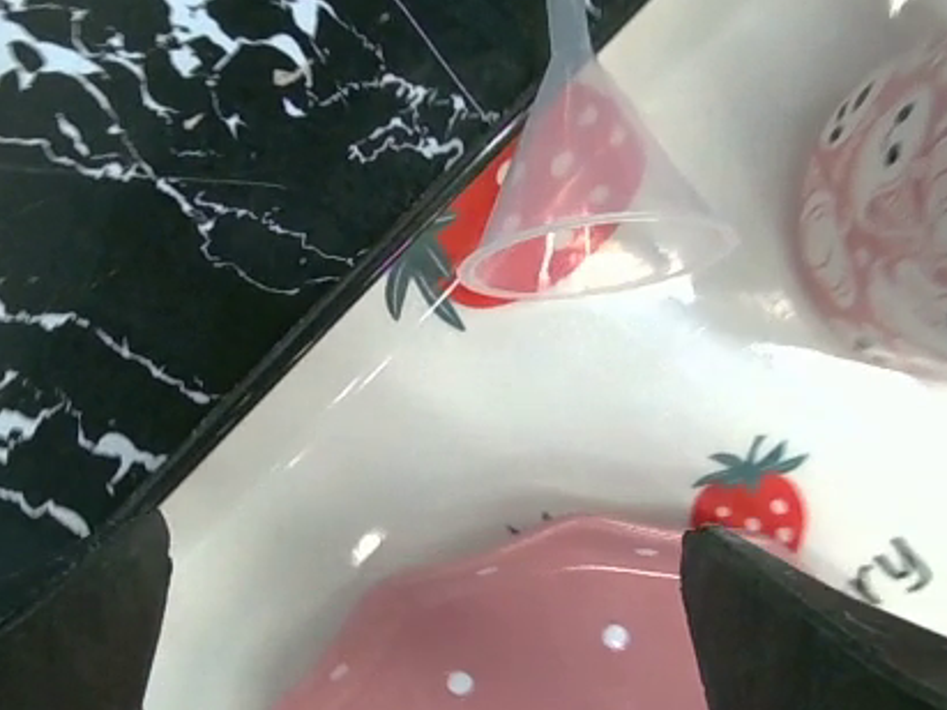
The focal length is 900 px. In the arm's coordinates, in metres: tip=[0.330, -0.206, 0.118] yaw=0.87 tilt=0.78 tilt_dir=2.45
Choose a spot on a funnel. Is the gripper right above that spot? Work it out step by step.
Funnel: at (593, 215)
Going straight down, the gripper lands at: (434, 473)
Offset right in the image ≈ 0.040 m
Offset up in the image ≈ 0.069 m
Image right, in the arm's axes = (cos(yaw), sin(yaw)) = (cos(0.87), sin(0.87)) = (0.645, 0.764)
Image up, in the arm's axes = (-sin(yaw), cos(yaw)) = (-0.764, 0.645)
Move = offset right × image right + offset up × image up = 0.040 × (0.645, 0.764) + 0.069 × (-0.764, 0.645) = (-0.027, 0.075) m
Goal = tip + move = (0.330, -0.206) + (-0.027, 0.075) = (0.303, -0.131) m
Length of the move = √((-0.027)² + 0.075²) = 0.080 m
Lined up (within 0.02 m)? 0.080 ≥ 0.02, so no
